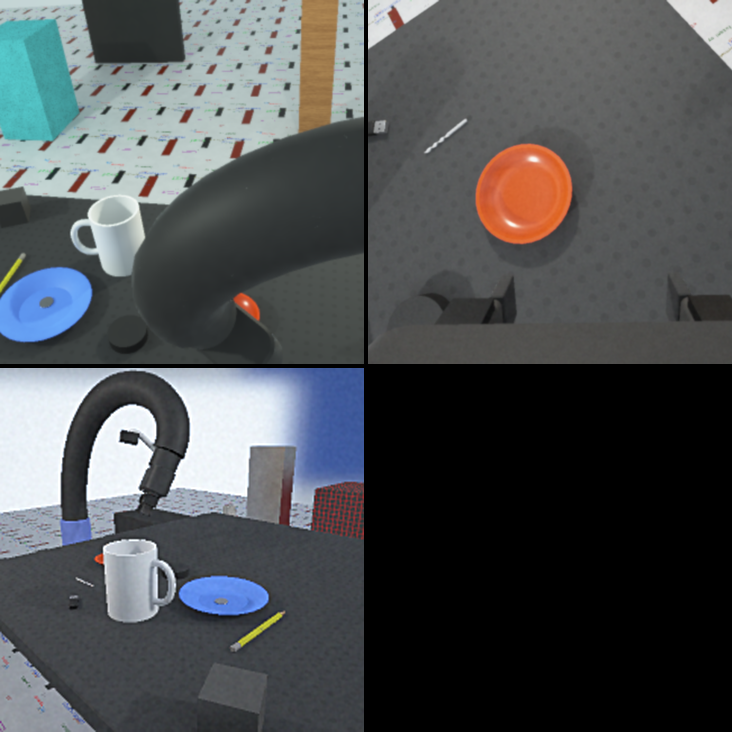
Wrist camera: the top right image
[request] Does the end effector need a leftward or rightward shift to align with the plug located at x=369, y=128?
[reply] Left
[request] How far forward along the approach axis does the drill bit located at x=448, y=135 sit relative to the gripper's fingertips? [cm]
[reply] Approx. 15.9 cm
[request] Distance and direction, both horizontal and vertical, from the gripper's aim to the bowl located at x=523, y=194? [cm]
[reply] Left: 5.8 cm, up: 1.6 cm
[request] How far in front of the tool tip does the plug located at x=369, y=128 sit along the approach axis, ignoring sideways offset? [cm]
[reply] Approx. 17.2 cm
[request] What is the projected distance from the fingertips to the bowl located at x=523, y=194 along the approach direction? [cm]
[reply] Approx. 11.8 cm
[request] Sideways, where's the drill bit located at x=448, y=135 compared to the fingertips? [cm]
[reply] Left: 13.7 cm
